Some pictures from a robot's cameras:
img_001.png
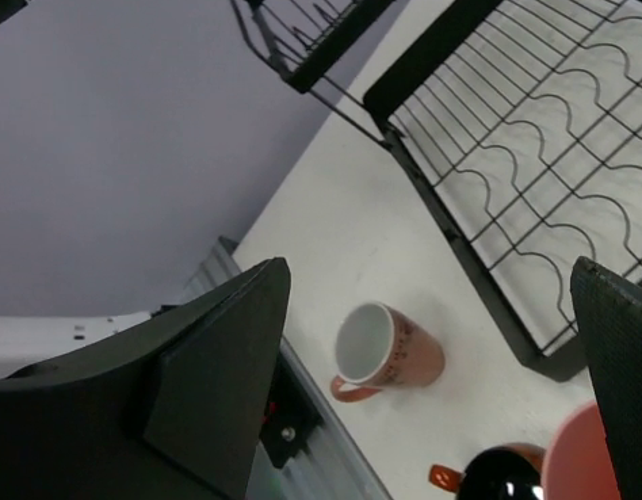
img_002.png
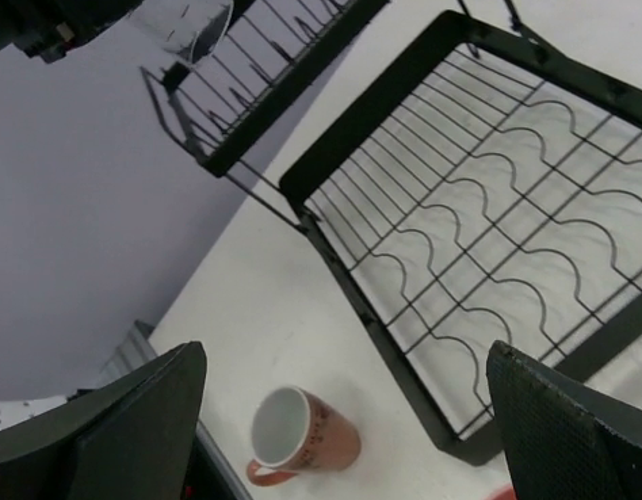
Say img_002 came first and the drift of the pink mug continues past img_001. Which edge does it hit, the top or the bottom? The top
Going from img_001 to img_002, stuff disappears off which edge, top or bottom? Bottom
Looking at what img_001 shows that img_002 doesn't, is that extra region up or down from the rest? Down
